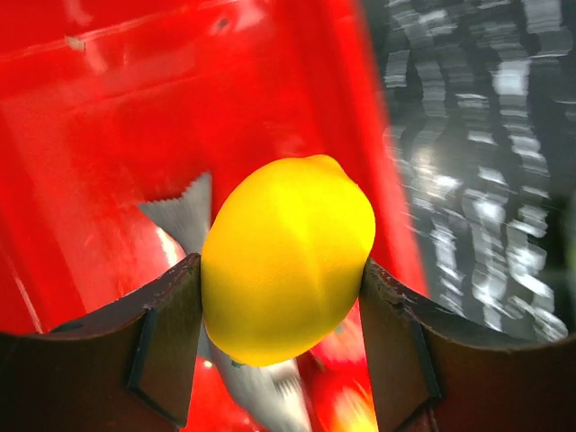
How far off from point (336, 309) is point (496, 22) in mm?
291

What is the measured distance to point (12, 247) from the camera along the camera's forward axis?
0.257 metres

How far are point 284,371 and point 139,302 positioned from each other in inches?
7.53

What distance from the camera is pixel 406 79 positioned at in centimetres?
28.2

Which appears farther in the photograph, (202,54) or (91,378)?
(202,54)

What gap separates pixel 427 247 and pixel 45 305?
1.030 ft

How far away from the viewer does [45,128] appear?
9.97 inches

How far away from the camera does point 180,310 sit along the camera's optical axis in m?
0.103

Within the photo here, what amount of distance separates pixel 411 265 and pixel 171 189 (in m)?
0.181

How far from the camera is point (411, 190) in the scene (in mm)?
296

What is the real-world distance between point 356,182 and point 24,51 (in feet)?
0.797

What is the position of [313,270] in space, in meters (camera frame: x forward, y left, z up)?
(0.124, -0.009, -0.018)

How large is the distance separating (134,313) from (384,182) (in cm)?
16.5

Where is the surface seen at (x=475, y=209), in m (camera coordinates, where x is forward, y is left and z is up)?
(0.305, -0.163, 0.009)

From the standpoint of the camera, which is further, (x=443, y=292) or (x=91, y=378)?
(x=443, y=292)

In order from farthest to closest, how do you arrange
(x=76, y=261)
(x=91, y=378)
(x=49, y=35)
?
(x=76, y=261) → (x=49, y=35) → (x=91, y=378)

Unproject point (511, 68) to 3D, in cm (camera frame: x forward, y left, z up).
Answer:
(29.1, -18.7, 12.6)

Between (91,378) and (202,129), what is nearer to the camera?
(91,378)

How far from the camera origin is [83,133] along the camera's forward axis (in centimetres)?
25.7

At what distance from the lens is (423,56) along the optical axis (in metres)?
0.281

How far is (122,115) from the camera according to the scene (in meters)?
0.258

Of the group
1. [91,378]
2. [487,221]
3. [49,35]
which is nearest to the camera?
[91,378]

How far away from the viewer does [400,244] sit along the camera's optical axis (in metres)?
0.216
